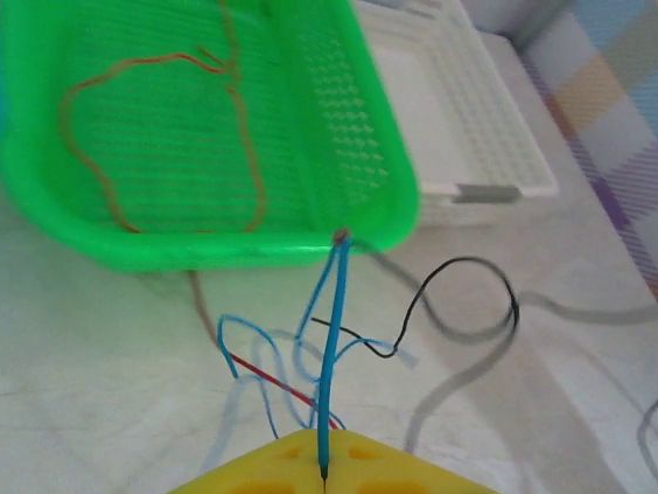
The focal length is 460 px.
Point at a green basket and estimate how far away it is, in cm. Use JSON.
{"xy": [158, 125], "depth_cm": 38.3}
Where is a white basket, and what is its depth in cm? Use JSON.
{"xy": [480, 160], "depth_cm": 53.3}
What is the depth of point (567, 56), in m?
0.75
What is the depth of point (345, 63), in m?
0.40
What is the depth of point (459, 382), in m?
0.41
